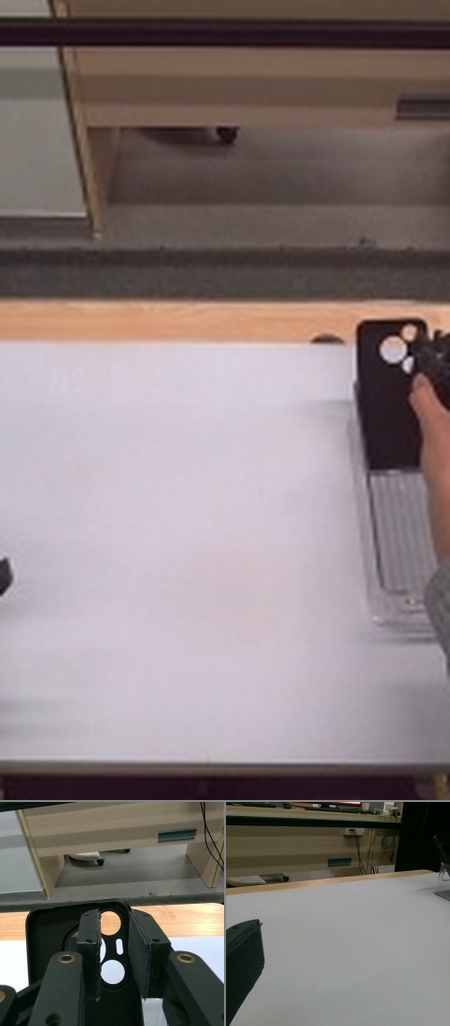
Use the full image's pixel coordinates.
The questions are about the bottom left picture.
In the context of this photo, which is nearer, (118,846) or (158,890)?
(118,846)

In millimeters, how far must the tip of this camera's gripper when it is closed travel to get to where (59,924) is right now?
53

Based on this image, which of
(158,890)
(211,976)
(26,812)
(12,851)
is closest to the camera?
(211,976)

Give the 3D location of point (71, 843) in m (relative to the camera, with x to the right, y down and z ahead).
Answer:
(-0.259, -0.449, 1.273)

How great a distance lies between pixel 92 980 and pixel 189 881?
159.1 centimetres

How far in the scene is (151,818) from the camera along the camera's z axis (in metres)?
1.166

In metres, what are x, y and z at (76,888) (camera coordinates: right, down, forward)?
(-0.287, -0.204, 1.596)

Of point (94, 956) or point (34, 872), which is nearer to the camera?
point (94, 956)

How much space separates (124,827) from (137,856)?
0.746 metres

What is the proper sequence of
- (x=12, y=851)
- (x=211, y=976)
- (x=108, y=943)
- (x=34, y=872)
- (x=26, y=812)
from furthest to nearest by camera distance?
1. (x=34, y=872)
2. (x=12, y=851)
3. (x=26, y=812)
4. (x=108, y=943)
5. (x=211, y=976)

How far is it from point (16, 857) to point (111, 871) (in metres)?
0.776

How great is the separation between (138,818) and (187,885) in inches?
23.90

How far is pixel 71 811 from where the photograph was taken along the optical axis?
1145 mm

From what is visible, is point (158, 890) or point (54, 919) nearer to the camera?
point (54, 919)

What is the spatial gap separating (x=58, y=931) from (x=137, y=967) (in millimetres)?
78

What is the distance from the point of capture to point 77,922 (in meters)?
0.149

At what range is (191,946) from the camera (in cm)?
26.4

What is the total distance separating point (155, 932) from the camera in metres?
0.084

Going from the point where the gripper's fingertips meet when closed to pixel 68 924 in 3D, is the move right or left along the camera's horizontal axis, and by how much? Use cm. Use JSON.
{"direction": "left", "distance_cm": 3.3}

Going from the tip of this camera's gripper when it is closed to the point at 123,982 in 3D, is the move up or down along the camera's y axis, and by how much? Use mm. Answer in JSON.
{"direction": "down", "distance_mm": 41}

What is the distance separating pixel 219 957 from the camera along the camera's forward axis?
0.249m

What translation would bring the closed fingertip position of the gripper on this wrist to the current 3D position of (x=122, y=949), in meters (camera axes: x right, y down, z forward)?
(0.007, 0.019, 0.034)

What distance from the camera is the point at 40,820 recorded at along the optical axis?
1177 mm

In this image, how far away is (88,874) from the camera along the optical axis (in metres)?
1.755

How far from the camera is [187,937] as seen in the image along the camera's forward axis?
0.278 m

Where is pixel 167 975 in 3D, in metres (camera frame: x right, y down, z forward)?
(0.020, 0.022, 0.074)

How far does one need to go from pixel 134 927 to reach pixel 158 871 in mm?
1665
